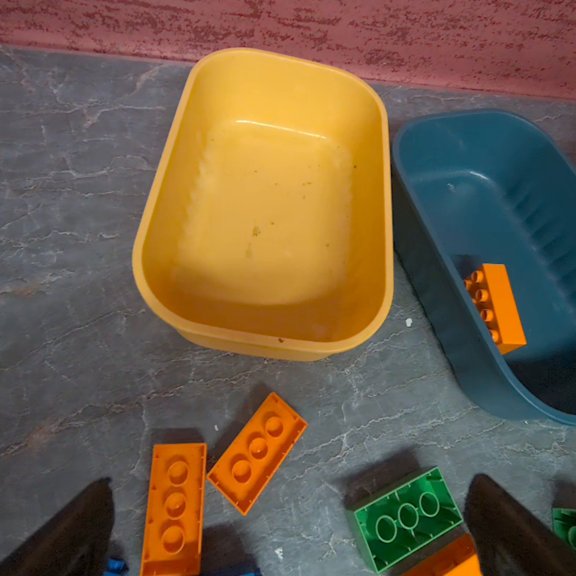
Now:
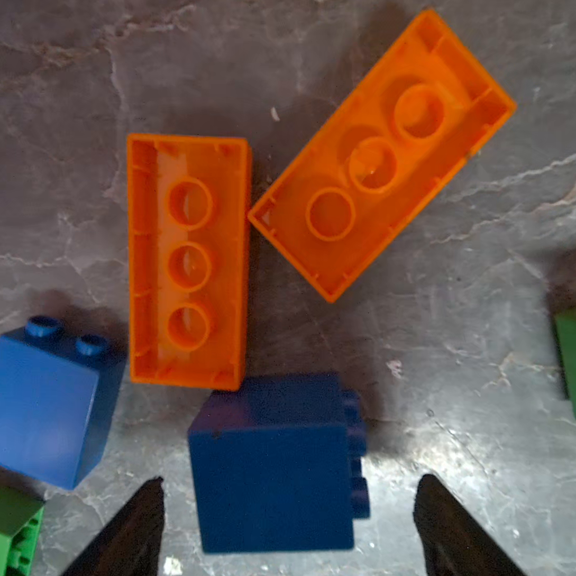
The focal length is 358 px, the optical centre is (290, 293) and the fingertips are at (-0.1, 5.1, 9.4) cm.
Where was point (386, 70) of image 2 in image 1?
[262, 410]
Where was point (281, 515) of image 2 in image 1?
out of view
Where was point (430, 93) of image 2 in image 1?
[278, 419]
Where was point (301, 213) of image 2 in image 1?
[230, 472]
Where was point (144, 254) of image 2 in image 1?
[154, 501]
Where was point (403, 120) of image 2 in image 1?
[269, 429]
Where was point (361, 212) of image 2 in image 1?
[255, 470]
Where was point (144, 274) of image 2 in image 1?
[153, 512]
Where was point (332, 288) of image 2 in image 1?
[244, 508]
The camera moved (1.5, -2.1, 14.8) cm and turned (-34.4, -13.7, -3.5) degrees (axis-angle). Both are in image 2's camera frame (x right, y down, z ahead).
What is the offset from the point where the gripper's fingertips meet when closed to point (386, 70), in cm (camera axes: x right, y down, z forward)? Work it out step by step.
Same point in image 1: (262, 410)
Lens distortion: small, but non-square pixels can throw off triangulation
Depth by eye ≈ 9.0 cm
Right of the camera ≈ 2.4 cm
Down from the camera ≈ -5.2 cm
Offset = (right, down, depth) − fingertips = (2.4, -5.2, 9.0) − (-0.1, 5.1, 9.4) = (2.5, -10.3, -0.4) cm
Would closing now pinch that exact spot? no
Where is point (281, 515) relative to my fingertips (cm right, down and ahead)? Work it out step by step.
Same point in image 1: out of view, so can't triangulate
Depth by eye ≈ 8.8 cm
Right of the camera ≈ -0.2 cm
Down from the camera ≈ 5.1 cm
Offset = (right, down, depth) − fingertips = (-0.2, 5.1, 8.8) − (-0.1, 5.1, 9.4) = (-0.1, 0.0, -0.6) cm
Would closing now pinch that exact spot? yes
